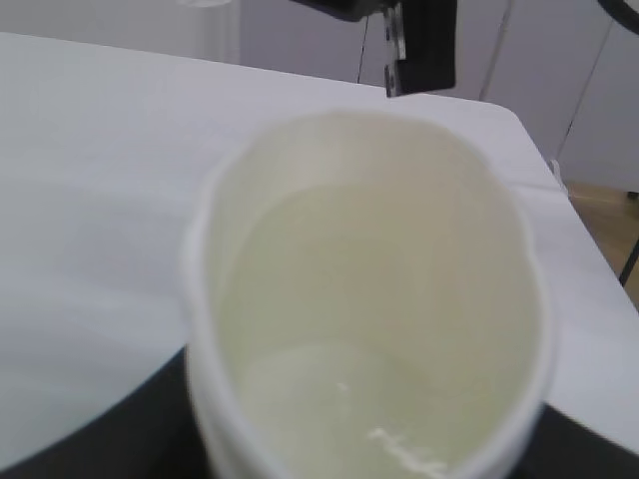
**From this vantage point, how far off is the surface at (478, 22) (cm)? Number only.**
122.0

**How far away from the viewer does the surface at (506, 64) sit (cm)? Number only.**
128.6

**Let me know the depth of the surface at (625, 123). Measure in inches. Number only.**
56.4

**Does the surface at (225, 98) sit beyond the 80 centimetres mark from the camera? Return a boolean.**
false

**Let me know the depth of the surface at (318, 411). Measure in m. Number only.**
0.152

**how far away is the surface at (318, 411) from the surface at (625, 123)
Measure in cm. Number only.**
159.3

